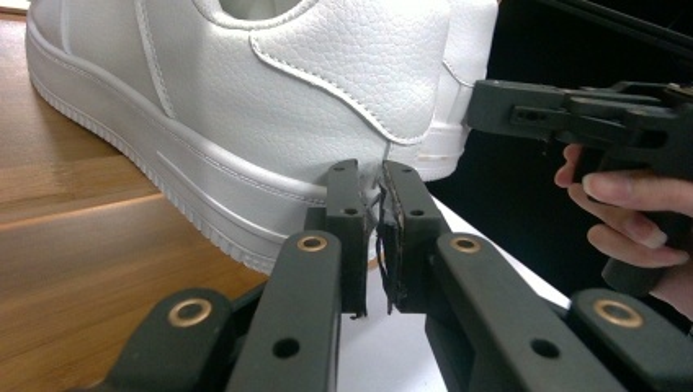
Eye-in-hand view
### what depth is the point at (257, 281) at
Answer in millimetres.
352 mm from the camera.

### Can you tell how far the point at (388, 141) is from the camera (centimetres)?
Close to 14.0 cm.

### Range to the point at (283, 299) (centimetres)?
6.1 cm or so.

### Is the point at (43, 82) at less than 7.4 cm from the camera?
no

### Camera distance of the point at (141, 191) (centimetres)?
I'd say 15.8 cm.

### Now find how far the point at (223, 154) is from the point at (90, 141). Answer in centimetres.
Looks like 7.7 cm.

